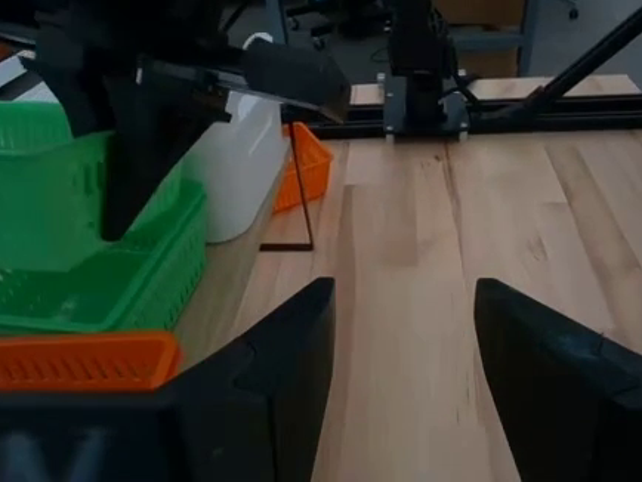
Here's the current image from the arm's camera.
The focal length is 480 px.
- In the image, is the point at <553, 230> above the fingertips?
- Yes
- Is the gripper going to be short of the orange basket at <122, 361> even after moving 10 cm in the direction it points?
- No
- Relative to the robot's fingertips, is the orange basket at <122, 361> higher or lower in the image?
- Lower
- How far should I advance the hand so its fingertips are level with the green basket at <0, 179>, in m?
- About 0.077 m
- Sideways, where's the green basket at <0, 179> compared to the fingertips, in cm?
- 15.0 cm to the left
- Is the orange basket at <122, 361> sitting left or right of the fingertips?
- Left
